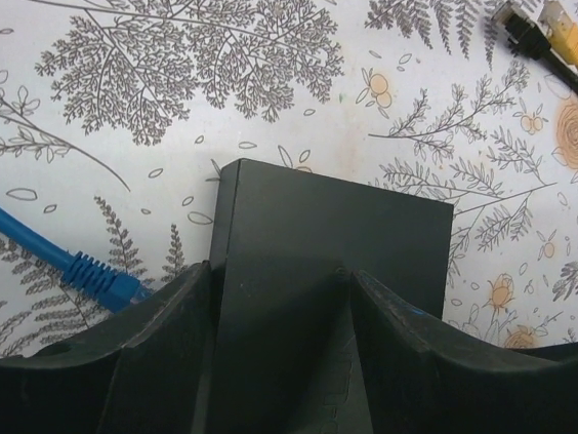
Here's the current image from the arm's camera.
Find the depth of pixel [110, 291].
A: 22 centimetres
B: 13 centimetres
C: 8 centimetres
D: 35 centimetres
B
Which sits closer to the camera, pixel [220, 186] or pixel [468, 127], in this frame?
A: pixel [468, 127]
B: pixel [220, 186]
B
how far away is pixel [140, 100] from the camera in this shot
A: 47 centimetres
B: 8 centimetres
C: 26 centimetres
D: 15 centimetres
D
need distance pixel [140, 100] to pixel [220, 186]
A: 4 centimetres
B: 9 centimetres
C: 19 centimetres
A
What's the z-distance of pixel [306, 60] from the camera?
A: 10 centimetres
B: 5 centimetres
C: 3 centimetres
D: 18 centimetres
D
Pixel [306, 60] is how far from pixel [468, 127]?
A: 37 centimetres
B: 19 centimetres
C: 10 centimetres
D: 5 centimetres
C
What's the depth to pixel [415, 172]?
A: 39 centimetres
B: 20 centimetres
B
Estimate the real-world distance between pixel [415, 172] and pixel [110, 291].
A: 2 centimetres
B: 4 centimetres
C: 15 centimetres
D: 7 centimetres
C
